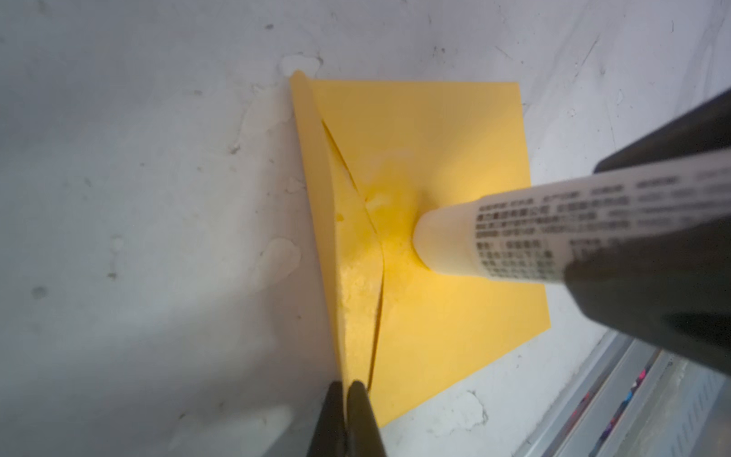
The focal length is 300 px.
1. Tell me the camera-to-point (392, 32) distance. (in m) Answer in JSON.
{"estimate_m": 0.11}
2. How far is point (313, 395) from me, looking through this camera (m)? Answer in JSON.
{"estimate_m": 0.09}
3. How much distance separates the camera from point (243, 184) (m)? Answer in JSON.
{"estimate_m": 0.08}
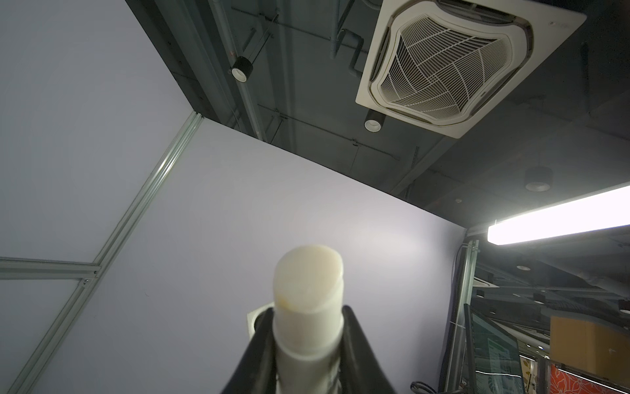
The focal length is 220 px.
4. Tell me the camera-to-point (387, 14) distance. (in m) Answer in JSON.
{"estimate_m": 1.36}
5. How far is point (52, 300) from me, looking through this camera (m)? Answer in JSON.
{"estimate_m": 0.57}
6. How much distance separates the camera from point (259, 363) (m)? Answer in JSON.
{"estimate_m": 0.07}
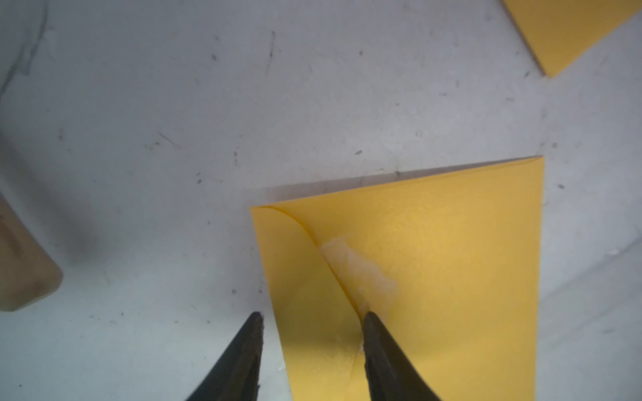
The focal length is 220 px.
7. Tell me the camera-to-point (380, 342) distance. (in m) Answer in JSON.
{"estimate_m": 0.08}
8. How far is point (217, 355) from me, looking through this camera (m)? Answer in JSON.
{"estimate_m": 0.12}
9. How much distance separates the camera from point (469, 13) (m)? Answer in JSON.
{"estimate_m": 0.07}
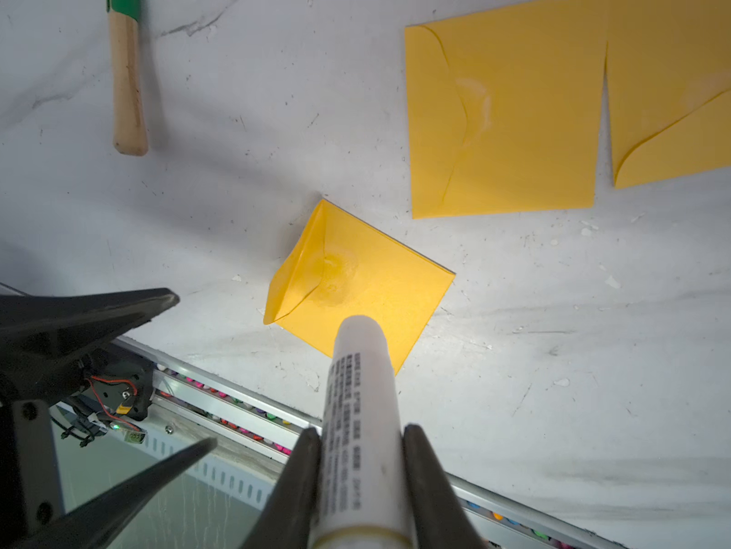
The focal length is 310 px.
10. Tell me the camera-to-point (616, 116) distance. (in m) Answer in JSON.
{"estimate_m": 0.18}
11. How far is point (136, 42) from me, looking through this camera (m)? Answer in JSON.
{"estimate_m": 0.22}
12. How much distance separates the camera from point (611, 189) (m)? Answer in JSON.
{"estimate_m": 0.19}
